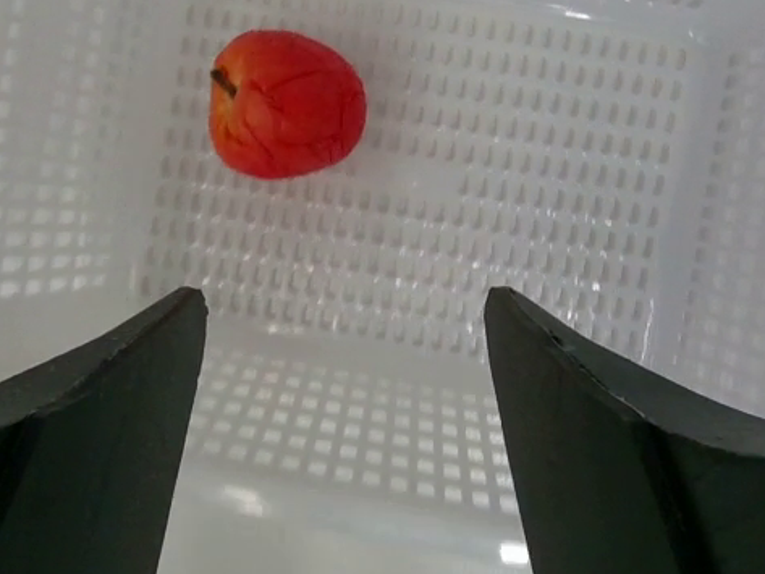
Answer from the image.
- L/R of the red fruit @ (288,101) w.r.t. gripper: left
